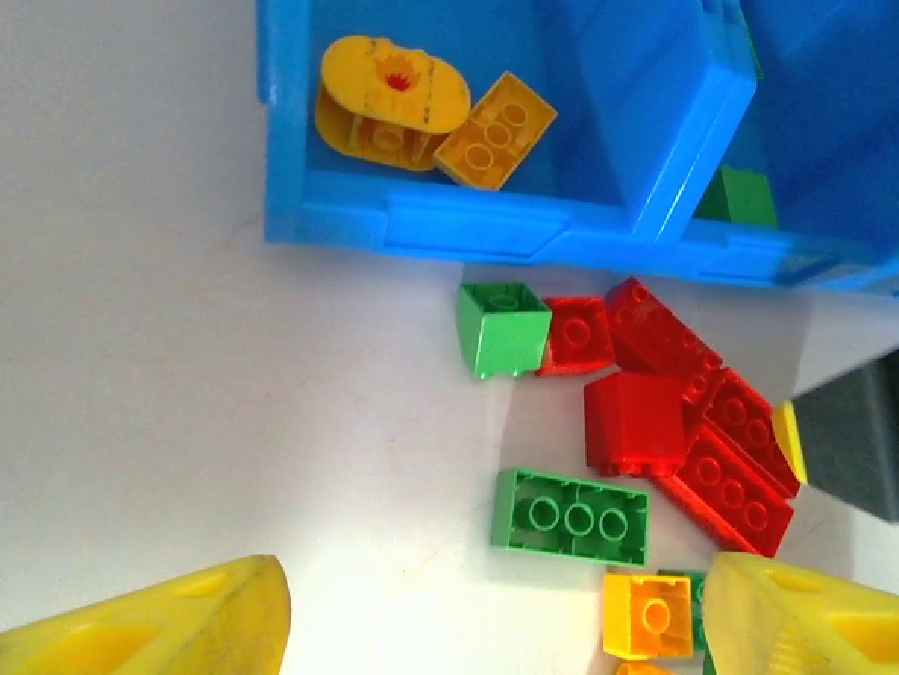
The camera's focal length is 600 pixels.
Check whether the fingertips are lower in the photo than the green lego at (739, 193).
Yes.
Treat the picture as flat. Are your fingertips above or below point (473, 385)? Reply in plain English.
In the picture, the fingertips are below point (473, 385).
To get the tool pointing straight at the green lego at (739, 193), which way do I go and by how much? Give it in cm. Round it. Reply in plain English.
Move the gripper 13 cm right and 2 cm up.
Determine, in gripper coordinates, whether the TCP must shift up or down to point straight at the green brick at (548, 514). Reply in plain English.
To aim directly at the green brick at (548, 514), the end effector must shift, in its own frame, down.
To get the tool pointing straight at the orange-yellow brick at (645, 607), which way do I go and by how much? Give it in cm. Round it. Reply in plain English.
Move the gripper 6 cm right and 12 cm down.
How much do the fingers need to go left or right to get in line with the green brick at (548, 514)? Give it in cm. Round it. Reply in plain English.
2 cm right, more or less.
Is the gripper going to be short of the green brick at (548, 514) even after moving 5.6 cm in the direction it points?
yes
